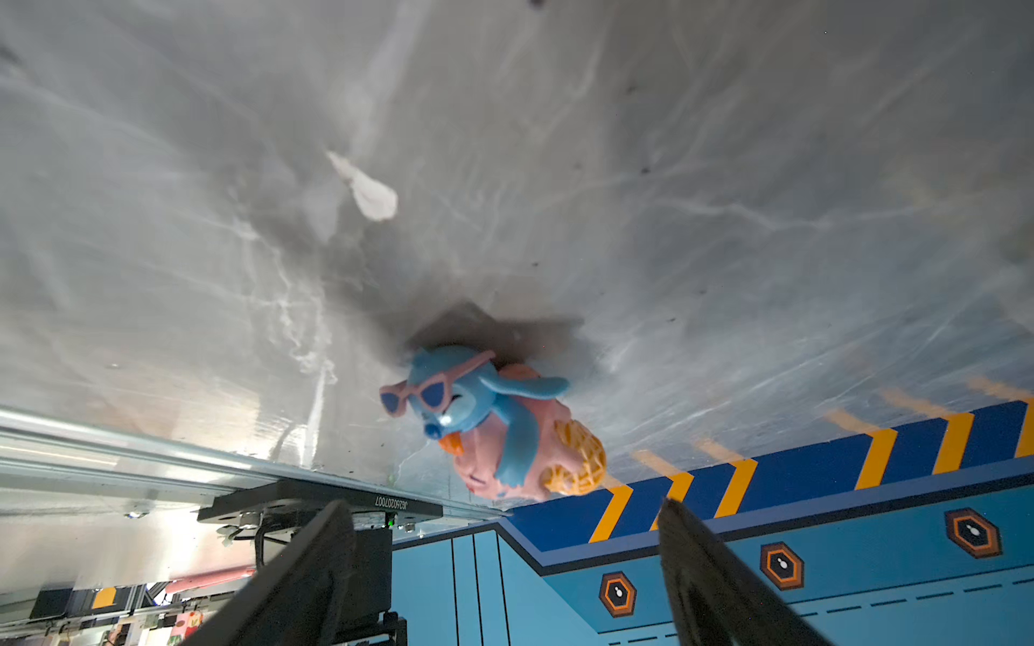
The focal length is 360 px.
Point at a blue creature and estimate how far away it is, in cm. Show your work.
Location: (454, 388)
Endpoints: (409, 373), (539, 434)
Size in the image = √((539 - 409)² + (434 - 373)²) = 144 px
True size ≈ 3.7 cm
Depth = focal length · true size / size in the image = 360 · 3.7 / 144 = 9.2 cm
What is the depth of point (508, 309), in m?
0.09
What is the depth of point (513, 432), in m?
0.09
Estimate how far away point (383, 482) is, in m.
0.24
